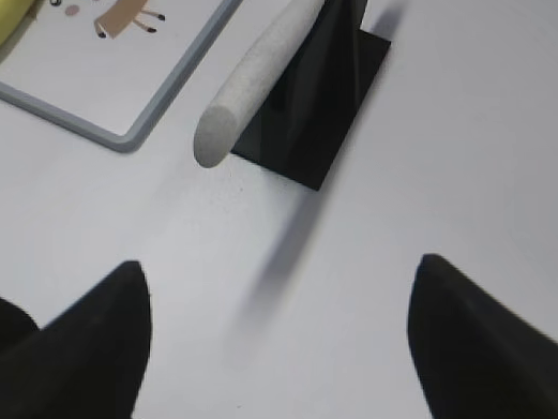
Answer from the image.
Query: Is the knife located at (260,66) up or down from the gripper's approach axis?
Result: Up.
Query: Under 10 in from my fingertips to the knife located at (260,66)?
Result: Yes.
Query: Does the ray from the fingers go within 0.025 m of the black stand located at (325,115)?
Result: No.
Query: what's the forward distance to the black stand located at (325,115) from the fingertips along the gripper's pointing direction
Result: 28.9 cm.
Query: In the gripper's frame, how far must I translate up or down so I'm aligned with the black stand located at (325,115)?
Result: 4.0 cm down.
